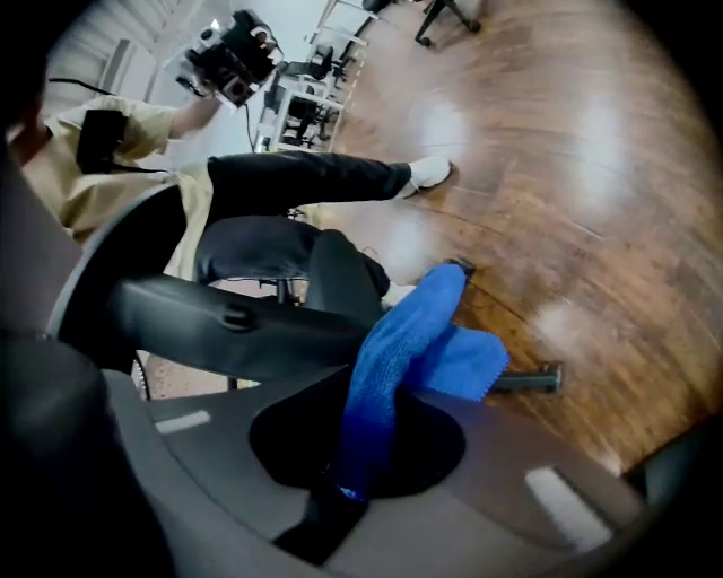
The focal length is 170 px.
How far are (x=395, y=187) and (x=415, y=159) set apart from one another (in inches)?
9.68

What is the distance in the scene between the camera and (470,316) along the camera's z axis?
466mm

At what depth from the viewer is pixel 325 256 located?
24.8 centimetres

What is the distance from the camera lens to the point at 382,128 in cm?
87.9

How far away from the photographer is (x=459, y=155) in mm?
473

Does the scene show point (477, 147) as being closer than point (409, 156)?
Yes

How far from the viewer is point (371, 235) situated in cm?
99.8

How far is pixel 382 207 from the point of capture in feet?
2.93

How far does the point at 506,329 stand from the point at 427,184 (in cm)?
56.4

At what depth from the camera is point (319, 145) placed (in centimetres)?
242.8

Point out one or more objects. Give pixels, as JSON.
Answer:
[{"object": "blue cloth", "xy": [412, 339]}]

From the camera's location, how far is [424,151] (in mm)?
612

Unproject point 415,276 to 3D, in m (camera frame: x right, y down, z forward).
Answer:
(0.213, -0.032, 0.675)

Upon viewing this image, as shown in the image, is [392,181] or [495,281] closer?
[495,281]

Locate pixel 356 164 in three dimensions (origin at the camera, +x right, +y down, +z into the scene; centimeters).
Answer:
(-2.1, -39.3, 49.3)

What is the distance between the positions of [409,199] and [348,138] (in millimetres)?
1291

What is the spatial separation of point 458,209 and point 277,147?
2.10m

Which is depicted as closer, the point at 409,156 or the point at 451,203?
the point at 451,203
